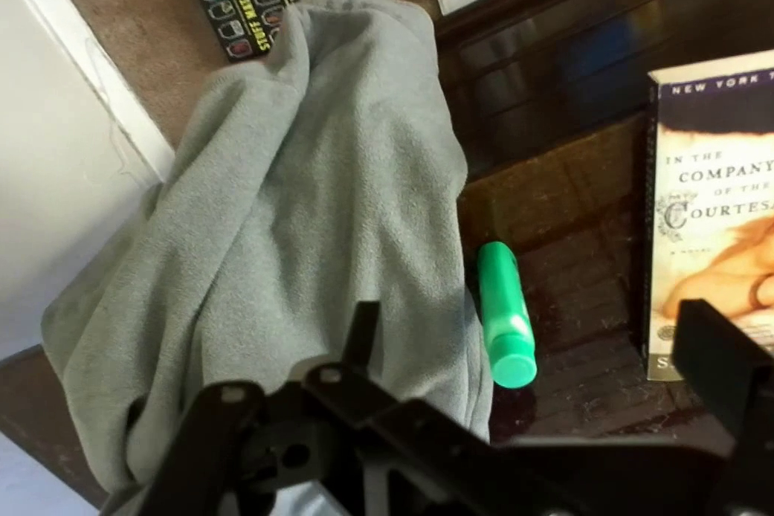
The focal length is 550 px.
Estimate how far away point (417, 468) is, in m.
0.08
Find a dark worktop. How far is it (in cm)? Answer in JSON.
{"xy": [585, 285], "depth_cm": 35.5}
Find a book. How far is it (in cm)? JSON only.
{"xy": [752, 263], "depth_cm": 31.3}
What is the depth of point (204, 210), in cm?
30.2
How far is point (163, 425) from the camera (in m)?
0.32
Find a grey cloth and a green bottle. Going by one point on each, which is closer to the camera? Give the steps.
Grey cloth: at (307, 218), depth ≈ 31.9 cm
Green bottle: at (503, 301), depth ≈ 28.6 cm
Depths: 28.6 < 31.9
Closer to the camera: green bottle
